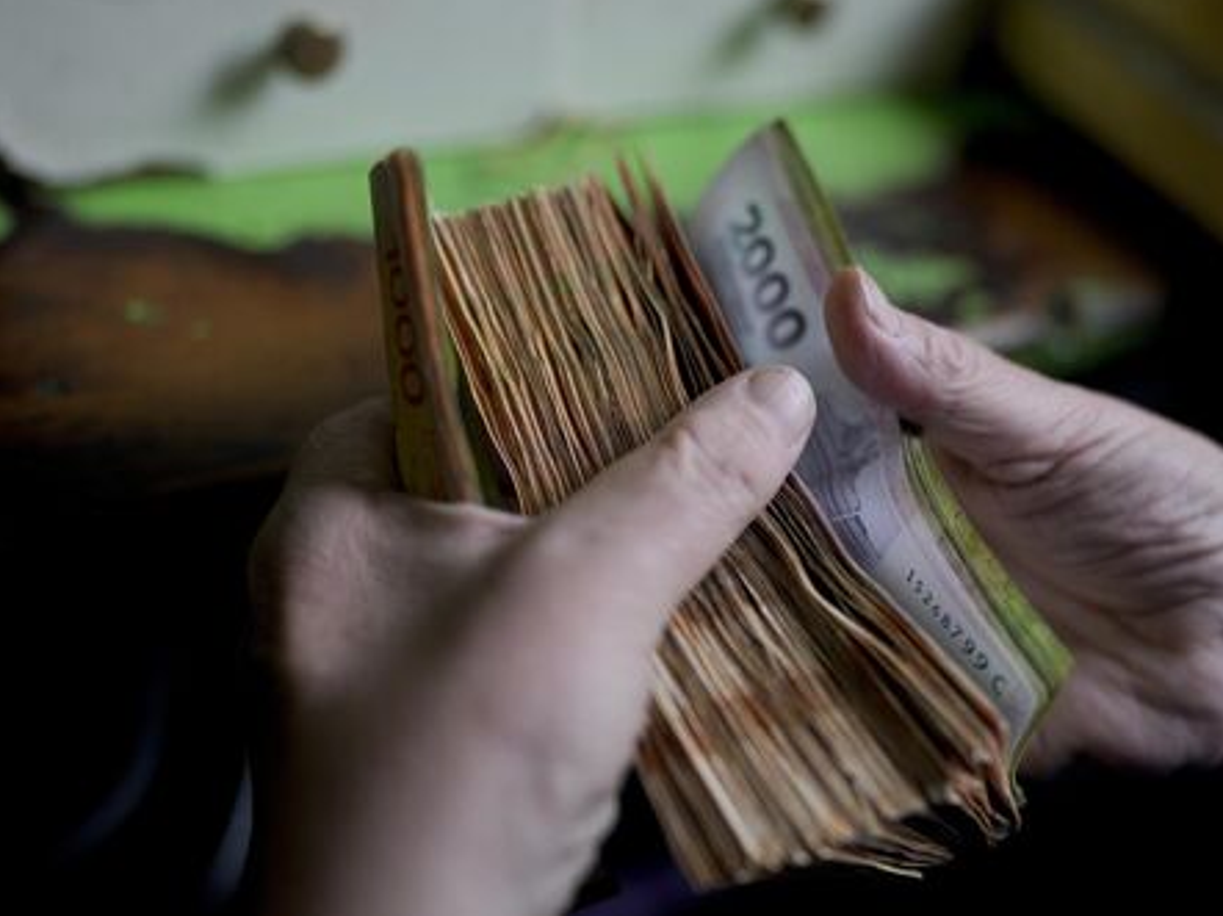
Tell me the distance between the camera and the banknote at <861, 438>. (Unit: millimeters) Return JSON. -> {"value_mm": 381}
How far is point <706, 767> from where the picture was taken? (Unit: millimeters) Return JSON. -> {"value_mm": 337}
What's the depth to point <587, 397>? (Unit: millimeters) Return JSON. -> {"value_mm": 369}
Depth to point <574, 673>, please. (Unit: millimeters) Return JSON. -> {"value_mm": 324}
